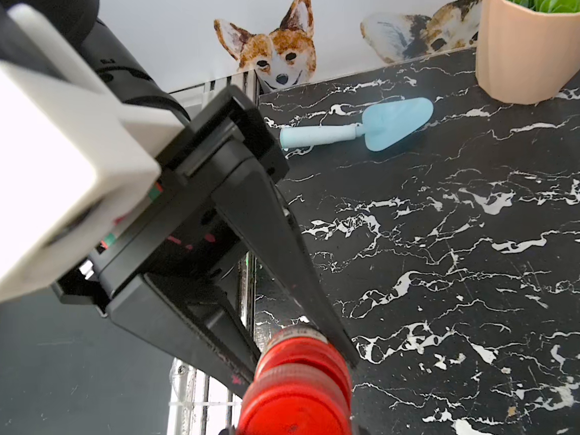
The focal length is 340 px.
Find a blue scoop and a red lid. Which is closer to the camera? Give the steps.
Blue scoop: pixel (389, 120), depth ~ 44.2 cm
Red lid: pixel (296, 416), depth ~ 8.9 cm
Compare the depths: 8.9 < 44.2
Closer: red lid
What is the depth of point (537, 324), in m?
0.329
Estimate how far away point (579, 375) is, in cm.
30.7
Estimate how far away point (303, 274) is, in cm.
12.1
